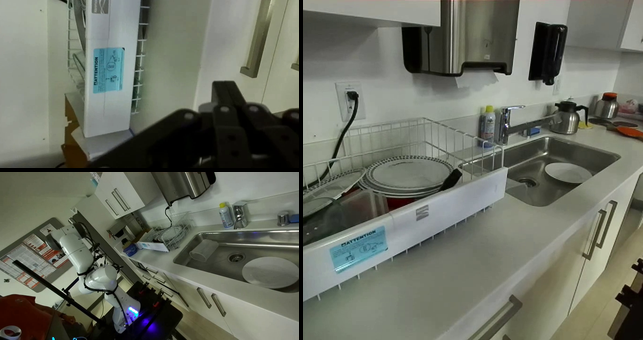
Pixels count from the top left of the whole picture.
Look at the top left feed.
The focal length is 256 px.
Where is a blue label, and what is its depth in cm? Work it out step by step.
Location: (108, 71)
Edges: (93, 70), (123, 70)
Size in pixels = 123 - 93 = 30 px
Physical size ~ 6.1 cm
Depth = focal length * physical size / size in pixels = 256 * 6.1 / 30 = 52.1 cm
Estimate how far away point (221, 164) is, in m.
0.082
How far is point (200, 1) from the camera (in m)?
0.402
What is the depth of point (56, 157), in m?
1.028
